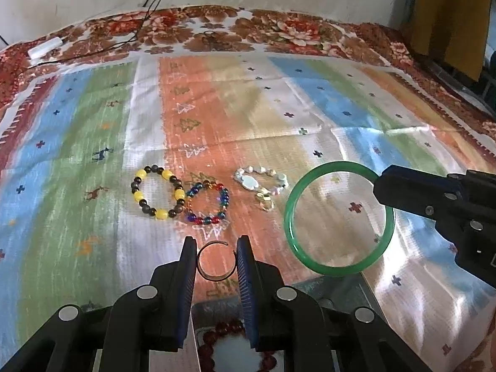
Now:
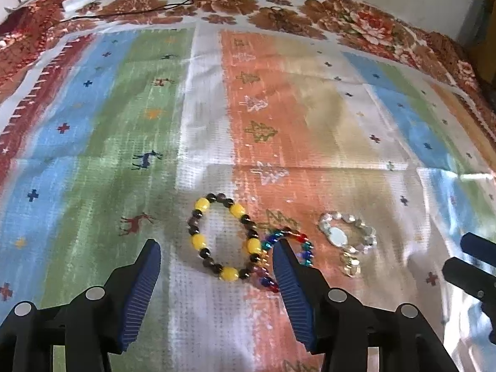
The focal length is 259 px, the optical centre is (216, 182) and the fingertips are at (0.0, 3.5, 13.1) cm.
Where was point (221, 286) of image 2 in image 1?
[156, 223]
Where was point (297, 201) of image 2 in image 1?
[216, 165]
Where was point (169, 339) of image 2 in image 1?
[117, 262]
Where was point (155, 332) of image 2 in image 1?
[108, 259]
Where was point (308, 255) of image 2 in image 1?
[225, 197]
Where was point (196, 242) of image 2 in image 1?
[137, 197]
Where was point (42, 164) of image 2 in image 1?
[26, 170]
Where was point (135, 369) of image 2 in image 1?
[92, 288]
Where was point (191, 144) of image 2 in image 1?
[134, 140]
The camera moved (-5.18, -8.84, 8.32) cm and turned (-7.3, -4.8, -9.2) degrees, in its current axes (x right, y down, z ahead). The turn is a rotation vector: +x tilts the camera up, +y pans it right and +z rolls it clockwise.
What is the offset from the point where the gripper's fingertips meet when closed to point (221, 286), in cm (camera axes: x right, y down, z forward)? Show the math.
Same point in image 1: (156, 223)
Lens distortion: small
Without the rotation = (156, 223) rotated by (7.3, 4.8, 9.2) degrees = (176, 181)
Disparity in y = 181 - 286 = -105 px
Pixels from centre = 181 - 182 = -1 px
Depth = (focal length × move down - pixels from centre × move ahead) / disparity = (259 × (-8.84) - (-1) × 8.32) / (-105) = (-2289.56 - (-8.32)) / (-105) = -2281.24 / (-105) = 21.7 cm
Right of the camera ≈ 0.5 cm
Down from the camera ≈ 9.2 cm
Offset = (right, down, depth) - fingertips = (0.5, 9.2, 21.7) - (0.0, 3.5, 13.1) = (0.5, 5.7, 8.6) cm
Would the fingertips close on that exact spot? no
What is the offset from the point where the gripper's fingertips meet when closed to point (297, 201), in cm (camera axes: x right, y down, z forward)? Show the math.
Same point in image 1: (216, 165)
Lens distortion: small
Without the rotation = (216, 165) rotated by (7.3, 4.8, 9.2) degrees = (243, 133)
Disparity in y = 133 - 201 = -68 px
Pixels from centre = 133 - 182 = -49 px
Depth = (focal length × move down - pixels from centre × move ahead) / disparity = (259 × (-8.84) - (-49) × 8.32) / (-68) = (-2289.56 - (-407.68)) / (-68) = -1881.88 / (-68) = 27.7 cm
Right of the camera ≈ 9.0 cm
Down from the camera ≈ 2.1 cm
Offset = (right, down, depth) - fingertips = (9.0, 2.1, 27.7) - (0.0, 3.5, 13.1) = (9.0, -1.4, 14.6) cm
Would the fingertips close on that exact spot? no
